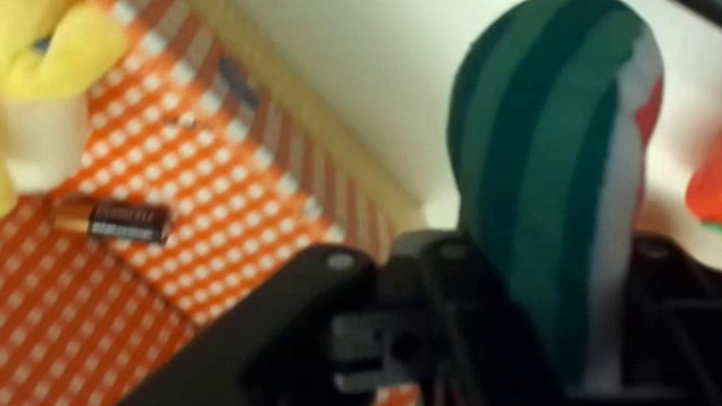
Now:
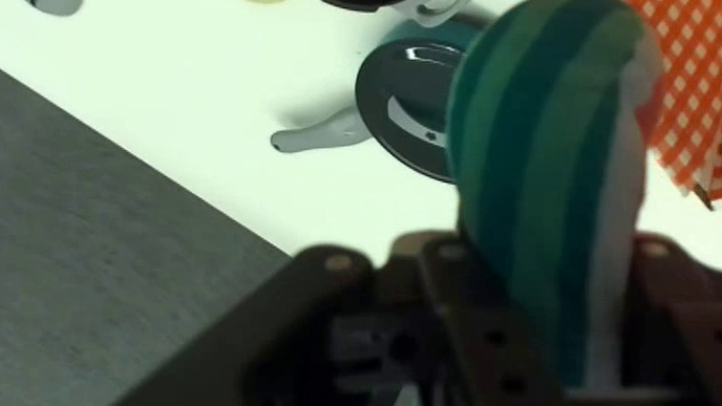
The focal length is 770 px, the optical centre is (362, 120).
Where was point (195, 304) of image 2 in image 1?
out of view
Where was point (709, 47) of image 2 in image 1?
hidden
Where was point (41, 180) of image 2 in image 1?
out of view
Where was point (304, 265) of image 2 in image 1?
on the gripper
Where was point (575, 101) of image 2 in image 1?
moved
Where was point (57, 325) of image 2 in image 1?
out of view
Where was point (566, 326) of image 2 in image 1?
on the gripper
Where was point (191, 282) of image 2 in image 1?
out of view
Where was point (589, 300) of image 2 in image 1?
on the gripper
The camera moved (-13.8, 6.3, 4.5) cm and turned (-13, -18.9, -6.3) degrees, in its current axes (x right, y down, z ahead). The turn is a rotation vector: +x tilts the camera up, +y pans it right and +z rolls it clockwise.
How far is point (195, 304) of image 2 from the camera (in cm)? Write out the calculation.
Same point in image 1: out of view, so can't triangulate
Depth by eye ≈ 110.6 cm
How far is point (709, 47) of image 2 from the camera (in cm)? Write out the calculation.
Same point in image 1: hidden, so can't triangulate
Depth by eye ≈ 33.3 cm
